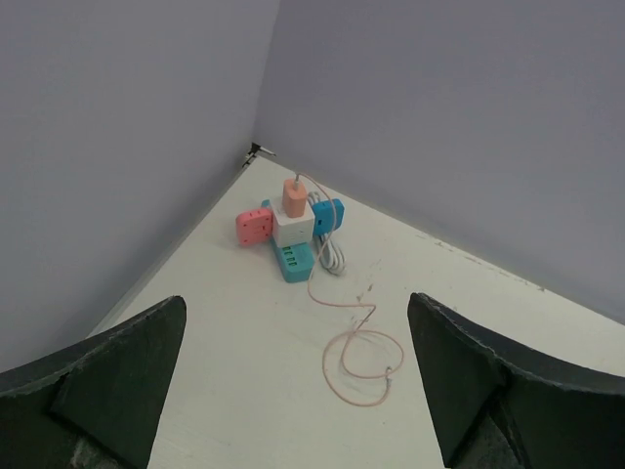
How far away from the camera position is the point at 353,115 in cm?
71.7

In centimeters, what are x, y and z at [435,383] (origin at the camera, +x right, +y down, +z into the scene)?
(3.7, 4.6, 11.9)

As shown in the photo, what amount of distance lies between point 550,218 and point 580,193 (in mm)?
69

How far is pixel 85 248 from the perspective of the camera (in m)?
0.43

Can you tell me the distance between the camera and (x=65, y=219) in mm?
380

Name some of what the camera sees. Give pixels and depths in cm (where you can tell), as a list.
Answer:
- white cube socket (291,227): 58.4 cm
- thin pink cable (343,358)

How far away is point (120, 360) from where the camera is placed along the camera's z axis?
9.7cm

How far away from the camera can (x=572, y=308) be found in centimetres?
76.8

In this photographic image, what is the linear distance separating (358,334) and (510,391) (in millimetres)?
524

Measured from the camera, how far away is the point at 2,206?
303 millimetres

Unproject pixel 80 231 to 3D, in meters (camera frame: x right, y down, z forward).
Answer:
(-0.259, -0.007, 0.410)

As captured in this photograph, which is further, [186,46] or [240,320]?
[240,320]

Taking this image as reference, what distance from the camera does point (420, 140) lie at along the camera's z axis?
2.301ft

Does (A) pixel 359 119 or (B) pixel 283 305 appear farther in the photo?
(A) pixel 359 119

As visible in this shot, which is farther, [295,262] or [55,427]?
[295,262]

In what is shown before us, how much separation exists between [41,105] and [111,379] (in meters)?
0.30

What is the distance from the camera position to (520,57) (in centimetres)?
56.1

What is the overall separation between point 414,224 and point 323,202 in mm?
286
